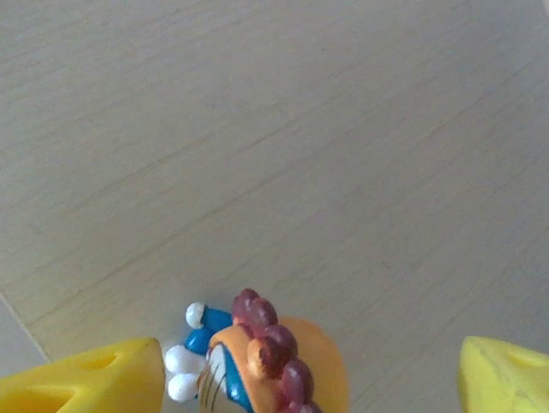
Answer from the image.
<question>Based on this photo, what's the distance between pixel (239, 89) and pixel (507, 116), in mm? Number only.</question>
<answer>99</answer>
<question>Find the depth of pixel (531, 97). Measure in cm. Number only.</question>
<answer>16.2</answer>
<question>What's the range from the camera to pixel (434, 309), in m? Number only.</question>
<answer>0.143</answer>
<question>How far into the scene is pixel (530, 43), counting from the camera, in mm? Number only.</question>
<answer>162</answer>
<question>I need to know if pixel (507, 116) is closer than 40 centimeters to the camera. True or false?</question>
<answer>true</answer>
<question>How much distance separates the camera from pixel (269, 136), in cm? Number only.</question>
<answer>12.1</answer>
